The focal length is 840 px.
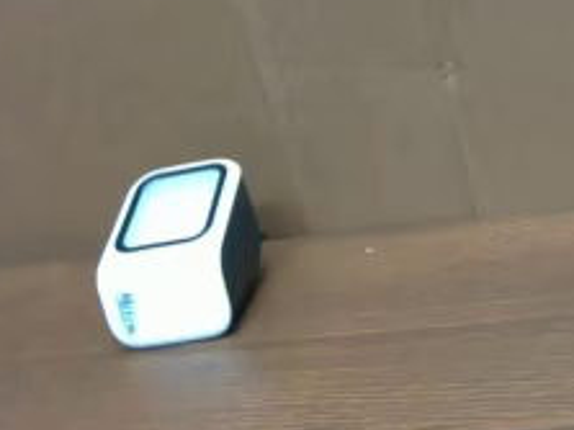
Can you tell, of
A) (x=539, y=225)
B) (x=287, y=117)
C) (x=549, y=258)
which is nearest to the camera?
(x=549, y=258)

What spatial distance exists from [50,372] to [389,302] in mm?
242

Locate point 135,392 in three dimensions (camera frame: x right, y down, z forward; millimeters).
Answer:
(-92, 113, 551)

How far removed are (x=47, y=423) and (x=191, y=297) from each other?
115 millimetres

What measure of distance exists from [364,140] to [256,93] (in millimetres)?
93

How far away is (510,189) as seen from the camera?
0.630m

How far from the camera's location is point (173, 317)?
0.585 meters

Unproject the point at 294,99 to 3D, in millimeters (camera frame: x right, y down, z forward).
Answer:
(9, -90, 672)

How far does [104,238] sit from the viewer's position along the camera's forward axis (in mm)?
813

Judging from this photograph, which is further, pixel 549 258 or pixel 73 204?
pixel 73 204

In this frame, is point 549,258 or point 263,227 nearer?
point 549,258

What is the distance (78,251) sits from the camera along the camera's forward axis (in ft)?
2.730

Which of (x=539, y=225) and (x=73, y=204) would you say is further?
(x=73, y=204)

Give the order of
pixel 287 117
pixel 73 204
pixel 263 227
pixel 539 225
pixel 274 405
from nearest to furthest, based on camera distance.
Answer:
1. pixel 274 405
2. pixel 539 225
3. pixel 287 117
4. pixel 263 227
5. pixel 73 204

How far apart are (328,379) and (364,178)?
224mm

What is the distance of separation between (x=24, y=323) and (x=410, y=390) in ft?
1.224

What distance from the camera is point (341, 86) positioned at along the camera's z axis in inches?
25.62

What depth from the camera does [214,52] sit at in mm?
682

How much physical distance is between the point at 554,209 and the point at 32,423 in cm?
39.1

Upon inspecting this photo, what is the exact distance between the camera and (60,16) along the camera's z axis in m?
0.726

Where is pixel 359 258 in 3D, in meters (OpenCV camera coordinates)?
(0.057, 0.034, 0.646)

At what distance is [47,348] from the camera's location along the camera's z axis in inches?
25.84

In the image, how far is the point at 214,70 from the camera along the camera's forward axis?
2.262ft
